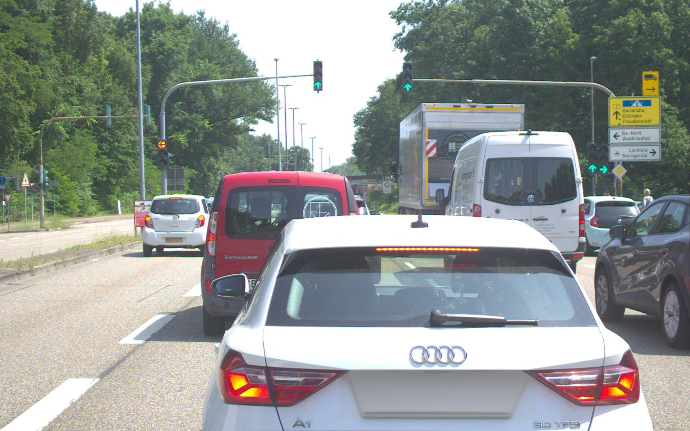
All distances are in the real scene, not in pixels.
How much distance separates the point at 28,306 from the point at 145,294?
89.2 inches

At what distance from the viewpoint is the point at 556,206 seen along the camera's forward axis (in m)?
20.8

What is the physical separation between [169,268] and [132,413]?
1659 cm

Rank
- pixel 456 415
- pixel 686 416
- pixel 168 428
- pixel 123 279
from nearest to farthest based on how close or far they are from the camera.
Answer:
pixel 456 415
pixel 168 428
pixel 686 416
pixel 123 279

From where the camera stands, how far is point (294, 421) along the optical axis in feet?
14.2

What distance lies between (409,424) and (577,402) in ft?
1.96

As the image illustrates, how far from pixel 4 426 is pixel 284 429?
174 inches

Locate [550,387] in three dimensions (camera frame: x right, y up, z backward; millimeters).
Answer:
(723, -612, -4289)

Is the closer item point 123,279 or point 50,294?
point 50,294

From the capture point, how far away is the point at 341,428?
4274 mm

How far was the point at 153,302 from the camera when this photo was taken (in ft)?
56.9

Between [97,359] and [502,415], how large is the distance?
7540 millimetres

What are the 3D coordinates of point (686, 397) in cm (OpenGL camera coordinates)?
(262, -141, -939)

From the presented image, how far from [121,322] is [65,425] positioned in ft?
21.3

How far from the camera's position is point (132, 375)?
33.9ft

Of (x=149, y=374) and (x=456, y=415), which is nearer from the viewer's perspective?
(x=456, y=415)

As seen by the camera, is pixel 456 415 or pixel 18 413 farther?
pixel 18 413

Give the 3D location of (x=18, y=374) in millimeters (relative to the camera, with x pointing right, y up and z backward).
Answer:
(-2727, -1367, -10367)

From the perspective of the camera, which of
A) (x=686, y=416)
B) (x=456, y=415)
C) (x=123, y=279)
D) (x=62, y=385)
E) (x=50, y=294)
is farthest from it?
(x=123, y=279)

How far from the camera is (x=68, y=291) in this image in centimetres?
1927

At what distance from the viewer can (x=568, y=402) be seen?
4300 mm

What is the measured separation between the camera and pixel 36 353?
1162 cm

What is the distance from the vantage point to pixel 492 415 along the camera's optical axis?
430 centimetres
